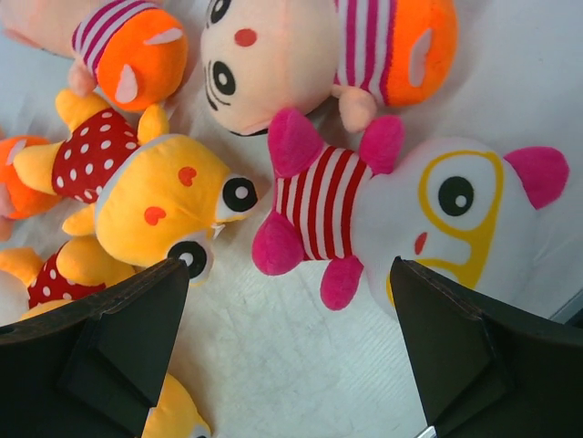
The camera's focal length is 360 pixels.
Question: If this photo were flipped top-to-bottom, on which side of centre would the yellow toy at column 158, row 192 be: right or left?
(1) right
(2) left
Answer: (2) left

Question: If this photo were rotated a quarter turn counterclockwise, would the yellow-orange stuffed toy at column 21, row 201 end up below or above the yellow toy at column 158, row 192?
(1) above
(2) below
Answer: (2) below

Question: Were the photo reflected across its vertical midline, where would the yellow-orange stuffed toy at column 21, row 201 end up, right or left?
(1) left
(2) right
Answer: (2) right

